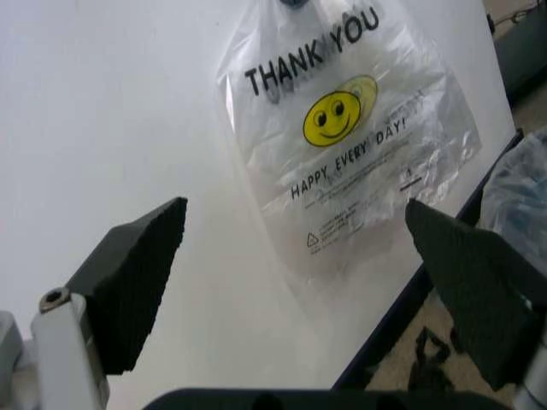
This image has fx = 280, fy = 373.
How much distance separates the camera from the wall @ (128, 128)?
1) 69.1 centimetres
2) 19.9 centimetres
3) 37.1 centimetres
Answer: 3)
How much distance separates the camera from point (466, 181)?
1) 64.6 centimetres
2) 35.6 centimetres
3) 117.2 centimetres
4) 212.7 centimetres
Answer: 1)
How much distance separates the camera from the bag printed THANK YOU @ (342, 154)?
1) 45.4 centimetres
2) 22.7 centimetres
3) 11.4 centimetres
Answer: 1)
How much distance separates the camera from point (55, 179)?
1) 22.7 centimetres
2) 34.0 centimetres
3) 50.9 centimetres
Answer: 2)
How much distance separates the camera from point (17, 154)?
1) 32.5 centimetres
2) 53.0 centimetres
Answer: 1)
How much distance separates the camera from point (87, 43)?
1) 216.6 centimetres
2) 35.1 centimetres
3) 118.1 centimetres
4) 64.4 centimetres
Answer: 2)
Relative to the camera, is point (128, 196) nearer than point (298, 71)?
1) Yes
2) No
Answer: 1)
need distance the bag printed THANK YOU @ (342, 154) to the wall @ (128, 128)
1) 132.1 centimetres
2) 64.8 centimetres
3) 15.6 centimetres
4) 31.8 centimetres
Answer: 4)
